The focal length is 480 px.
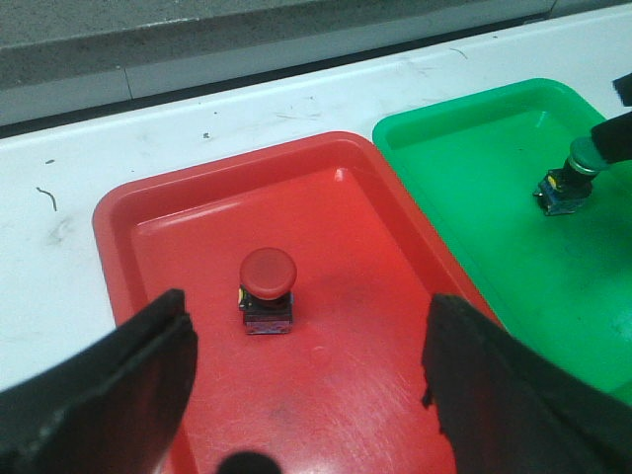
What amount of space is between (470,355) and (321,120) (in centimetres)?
46.2

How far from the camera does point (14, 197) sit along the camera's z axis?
17.09 inches

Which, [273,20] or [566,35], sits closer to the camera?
[273,20]

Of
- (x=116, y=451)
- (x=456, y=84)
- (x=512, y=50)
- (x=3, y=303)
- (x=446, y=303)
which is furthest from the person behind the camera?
(x=512, y=50)

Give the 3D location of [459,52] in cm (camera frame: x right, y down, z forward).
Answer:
(18.6, -21.1, 63.4)

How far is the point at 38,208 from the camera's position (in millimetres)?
429

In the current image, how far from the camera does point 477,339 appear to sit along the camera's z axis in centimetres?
8.8

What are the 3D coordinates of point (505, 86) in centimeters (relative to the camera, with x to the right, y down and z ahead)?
(21.2, -14.5, 54.9)

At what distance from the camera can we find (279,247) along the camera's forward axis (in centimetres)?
42.5

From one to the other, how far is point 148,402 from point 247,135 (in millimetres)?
440

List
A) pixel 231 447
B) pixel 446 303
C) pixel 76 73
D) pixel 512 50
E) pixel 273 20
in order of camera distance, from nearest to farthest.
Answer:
pixel 446 303 < pixel 231 447 < pixel 76 73 < pixel 273 20 < pixel 512 50

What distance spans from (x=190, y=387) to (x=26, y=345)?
318 mm

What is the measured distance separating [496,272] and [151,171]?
33.3cm

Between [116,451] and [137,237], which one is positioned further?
[137,237]

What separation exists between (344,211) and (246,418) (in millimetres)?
200

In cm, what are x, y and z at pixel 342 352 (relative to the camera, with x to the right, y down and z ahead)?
(2.0, 10.5, 37.2)

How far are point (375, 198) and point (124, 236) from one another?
0.736 ft

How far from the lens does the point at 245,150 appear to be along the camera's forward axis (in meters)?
0.49

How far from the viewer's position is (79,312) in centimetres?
37.4

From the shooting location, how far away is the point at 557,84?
1.849ft

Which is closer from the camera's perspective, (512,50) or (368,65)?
(368,65)

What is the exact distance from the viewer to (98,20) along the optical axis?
0.44 meters

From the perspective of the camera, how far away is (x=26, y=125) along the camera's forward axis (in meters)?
0.49
